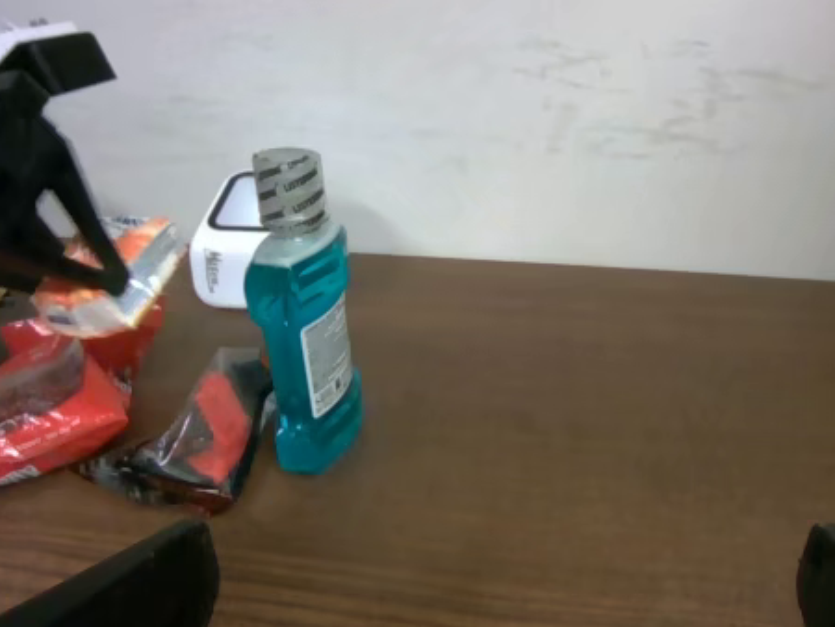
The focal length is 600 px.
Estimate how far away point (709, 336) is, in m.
0.507
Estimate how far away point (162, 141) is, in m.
0.598
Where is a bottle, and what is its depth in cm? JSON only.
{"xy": [297, 271], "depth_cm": 28.7}
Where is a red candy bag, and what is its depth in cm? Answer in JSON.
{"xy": [41, 416], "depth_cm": 32.3}
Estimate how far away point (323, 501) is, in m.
0.331
